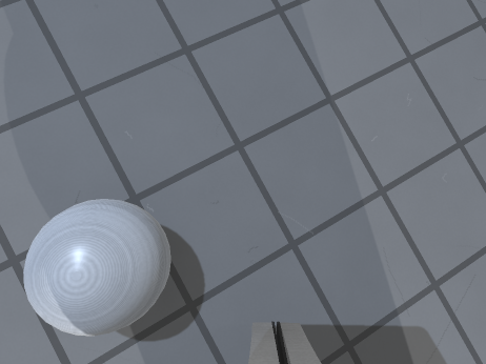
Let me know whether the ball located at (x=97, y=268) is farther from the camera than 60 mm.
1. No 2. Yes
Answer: 2
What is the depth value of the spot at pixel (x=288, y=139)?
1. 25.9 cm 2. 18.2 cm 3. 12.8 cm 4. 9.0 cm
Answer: 3
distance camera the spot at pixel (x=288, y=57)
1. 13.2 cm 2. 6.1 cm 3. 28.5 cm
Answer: 1
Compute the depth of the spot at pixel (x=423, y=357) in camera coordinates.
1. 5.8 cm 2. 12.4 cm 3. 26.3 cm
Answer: 2
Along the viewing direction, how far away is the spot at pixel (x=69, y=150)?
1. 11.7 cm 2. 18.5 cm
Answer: 1
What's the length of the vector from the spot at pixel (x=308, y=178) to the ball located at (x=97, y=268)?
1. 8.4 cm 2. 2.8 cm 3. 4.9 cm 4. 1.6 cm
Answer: 1
